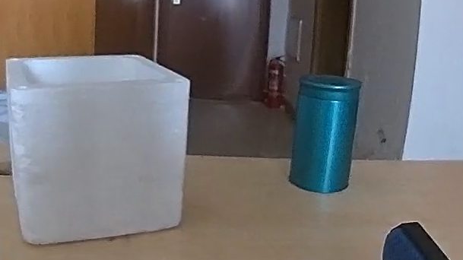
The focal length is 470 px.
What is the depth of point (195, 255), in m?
0.43
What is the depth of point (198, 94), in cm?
437.1
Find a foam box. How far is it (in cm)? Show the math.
Position in the image: (96, 128)
Opposite edges: (11, 151), (186, 145)
Size in pixels = √((186 − 11)² + (151 − 145)²) = 175 px
Real size ≈ 17.0 cm
Depth = focal length × real size / size in pixels = 470 × 17.0 / 175 = 45.7 cm
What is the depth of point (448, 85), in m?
1.68
